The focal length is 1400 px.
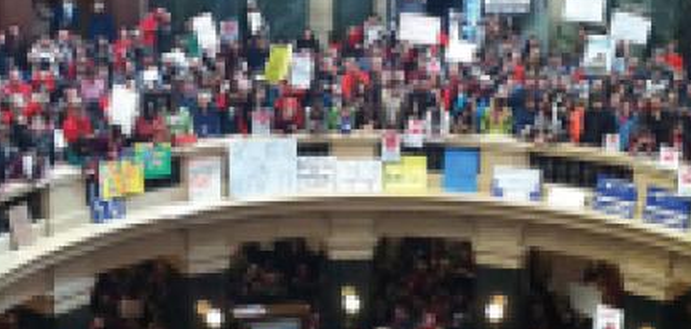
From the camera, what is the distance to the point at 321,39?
122 feet

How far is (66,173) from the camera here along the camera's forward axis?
27.6 meters

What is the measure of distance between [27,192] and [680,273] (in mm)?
13916

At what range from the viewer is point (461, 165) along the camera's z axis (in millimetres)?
31869

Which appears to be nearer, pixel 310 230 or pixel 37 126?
pixel 37 126

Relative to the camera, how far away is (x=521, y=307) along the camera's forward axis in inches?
1327

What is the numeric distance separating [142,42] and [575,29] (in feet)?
38.2

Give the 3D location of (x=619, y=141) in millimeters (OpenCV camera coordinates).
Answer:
(5889, -497, 30076)

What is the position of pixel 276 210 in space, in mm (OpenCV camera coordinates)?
(-1548, 1026, 31616)

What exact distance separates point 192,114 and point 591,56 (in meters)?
9.71

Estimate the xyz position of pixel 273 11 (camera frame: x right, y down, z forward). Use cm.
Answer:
(-188, -399, 3662)

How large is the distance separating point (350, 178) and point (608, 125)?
19.6 ft

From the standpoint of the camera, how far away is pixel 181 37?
3337cm

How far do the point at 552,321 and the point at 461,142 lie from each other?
6.15m

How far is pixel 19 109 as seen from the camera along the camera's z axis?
26740 millimetres

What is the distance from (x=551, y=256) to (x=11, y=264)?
15.0 m

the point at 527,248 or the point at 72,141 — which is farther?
the point at 527,248

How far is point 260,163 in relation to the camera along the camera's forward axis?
101 ft

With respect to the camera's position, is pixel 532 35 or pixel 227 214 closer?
pixel 227 214

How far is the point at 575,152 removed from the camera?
3073 cm

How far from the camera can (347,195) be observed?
105ft
